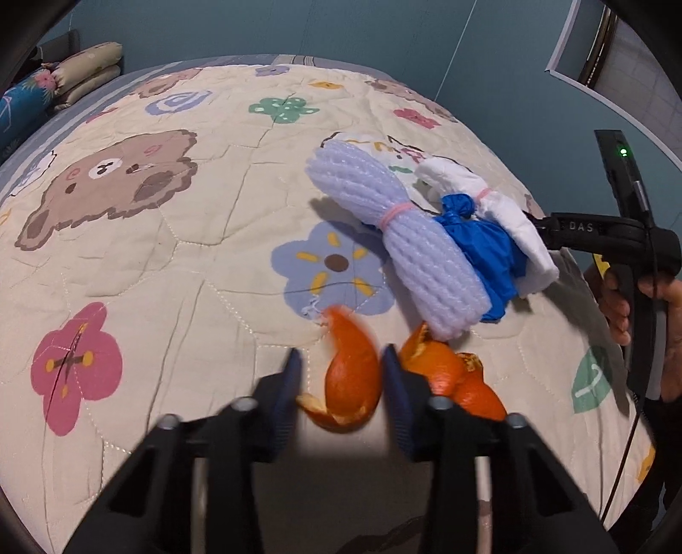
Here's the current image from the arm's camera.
Measured from the camera, the point at x=211, y=224 is 161 millimeters away.
The curled orange peel at pixel x=351, y=379 lies at roughly 101 millimeters from the camera.
The segment joining the cartoon quilt at pixel x=192, y=264 and the blue knotted bag at pixel x=481, y=242 has a length of 186 millimeters.
Between the point at x=334, y=479 and the cartoon quilt at pixel x=192, y=264, the greater distance from the camera belongs to the cartoon quilt at pixel x=192, y=264.
From the lens, the blue knotted bag at pixel x=481, y=242 is about 156 millimeters away.
